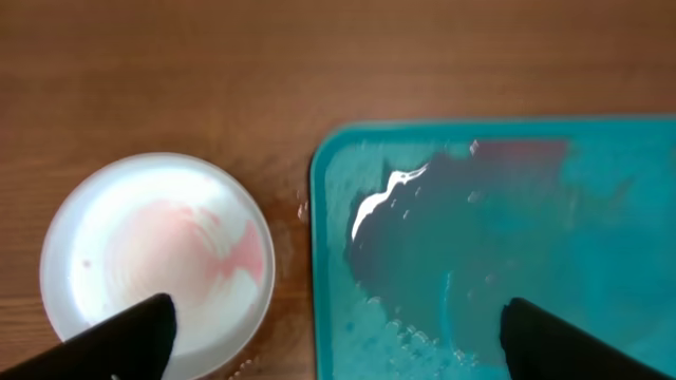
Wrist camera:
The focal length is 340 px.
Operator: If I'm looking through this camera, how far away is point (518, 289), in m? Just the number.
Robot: 0.328
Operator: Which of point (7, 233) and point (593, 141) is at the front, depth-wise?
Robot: point (7, 233)
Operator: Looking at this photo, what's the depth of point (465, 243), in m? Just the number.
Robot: 0.328
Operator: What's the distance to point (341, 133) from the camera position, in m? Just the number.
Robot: 0.316
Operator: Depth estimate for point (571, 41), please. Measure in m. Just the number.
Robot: 0.359
